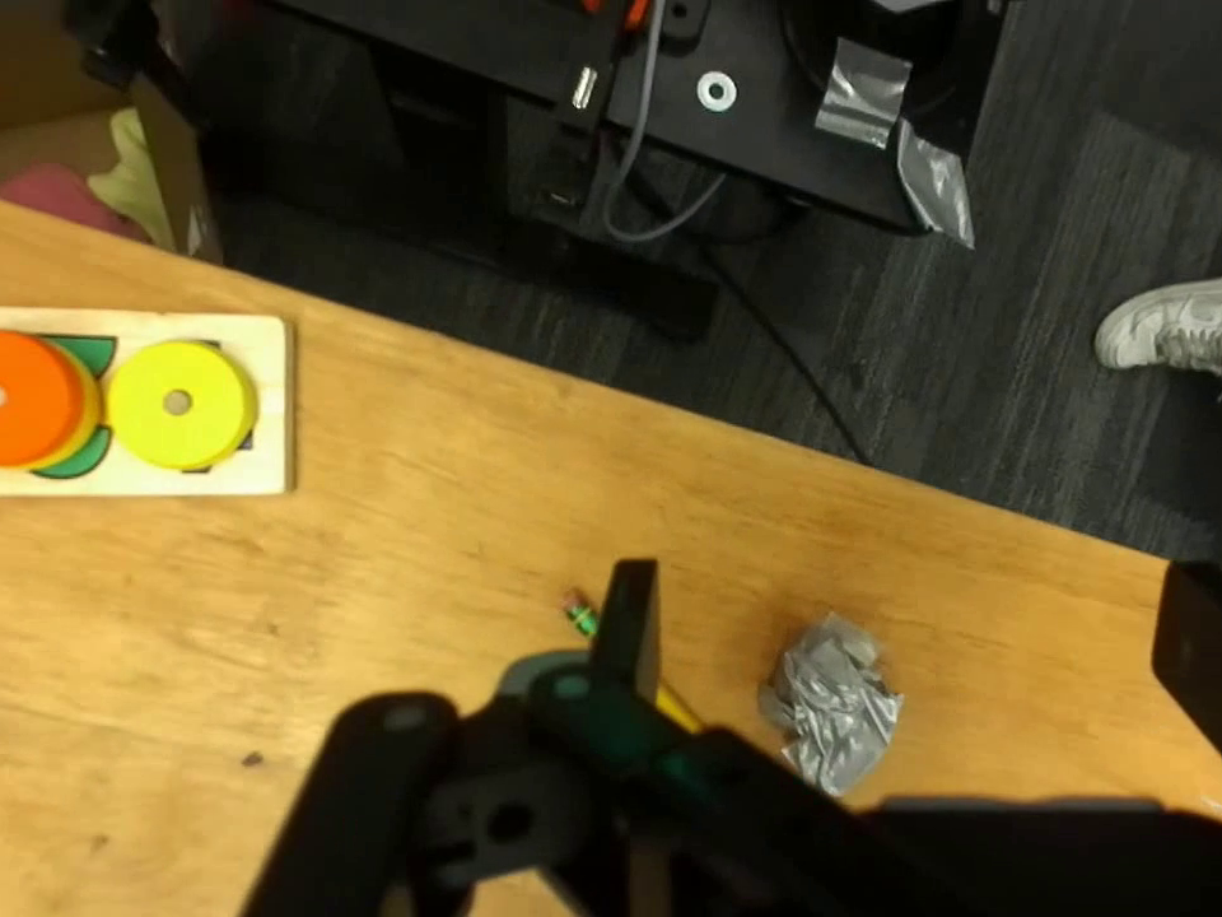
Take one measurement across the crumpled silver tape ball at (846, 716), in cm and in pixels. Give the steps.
Physical size ≈ 4.7 cm
Edges: (782, 652), (884, 754)
Size in the image = √((884 − 782)² + (754 − 652)²) = 144 px
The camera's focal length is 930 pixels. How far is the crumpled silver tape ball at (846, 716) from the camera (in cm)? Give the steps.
Depth = focal length × physical size / size in the image = 930 × 4.7 / 144 = 30.4 cm
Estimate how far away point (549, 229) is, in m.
1.164
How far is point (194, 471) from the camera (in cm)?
27.5
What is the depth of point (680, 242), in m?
1.241
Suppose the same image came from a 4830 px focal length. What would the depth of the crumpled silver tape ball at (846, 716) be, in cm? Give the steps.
Depth = focal length × physical size / size in the image = 4830 × 4.7 / 144 = 157.6 cm
